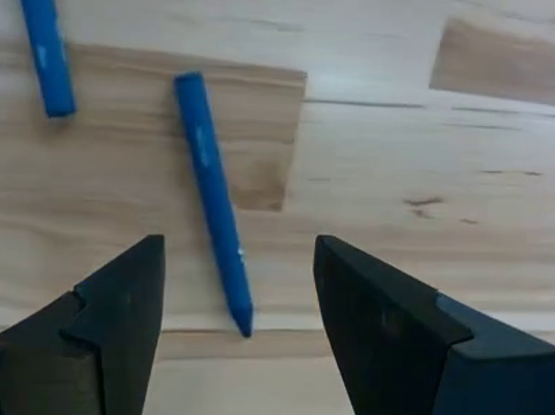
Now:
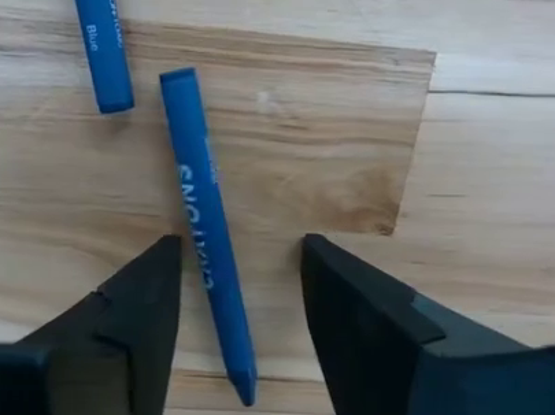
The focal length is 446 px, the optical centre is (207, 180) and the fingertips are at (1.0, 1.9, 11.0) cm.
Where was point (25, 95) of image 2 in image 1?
out of view
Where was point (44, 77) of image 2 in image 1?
out of view
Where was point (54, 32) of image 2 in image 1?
[4, 49]
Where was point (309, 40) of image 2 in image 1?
[213, 61]
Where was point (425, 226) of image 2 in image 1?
[305, 203]
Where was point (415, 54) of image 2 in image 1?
[292, 73]
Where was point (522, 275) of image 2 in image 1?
[375, 237]
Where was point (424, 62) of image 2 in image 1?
[298, 79]
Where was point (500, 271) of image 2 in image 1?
[360, 235]
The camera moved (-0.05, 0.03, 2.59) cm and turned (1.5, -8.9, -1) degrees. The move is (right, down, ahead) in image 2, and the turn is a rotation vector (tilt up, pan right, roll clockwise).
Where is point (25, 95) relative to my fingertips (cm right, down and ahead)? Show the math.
Same point in image 1: out of view, so can't triangulate
Depth ≈ 9.5 cm
Right of the camera = (x − centre x) × depth / focal length = (25 − 207) × 9.5 / 446 = -3.9 cm
Down from the camera = (y − centre y) × depth / focal length = (95 − 180) × 9.5 / 446 = -1.8 cm
From the fingertips = (right, down, depth) − fingertips = (-3.9, -1.8, 9.5) − (1.0, 1.9, 11.0) = (-4.9, -3.7, -1.5) cm
Would closing now pinch that exact spot? no
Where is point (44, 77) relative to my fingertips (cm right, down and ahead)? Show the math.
Same point in image 1: out of view, so can't triangulate
Depth ≈ 9.3 cm
Right of the camera = (x − centre x) × depth / focal length = (44 − 207) × 9.3 / 446 = -3.4 cm
Down from the camera = (y − centre y) × depth / focal length = (77 − 180) × 9.3 / 446 = -2.1 cm
From the fingertips = (right, down, depth) − fingertips = (-3.4, -2.1, 9.3) − (1.0, 1.9, 11.0) = (-4.4, -4.0, -1.7) cm
Would closing now pinch that exact spot? no
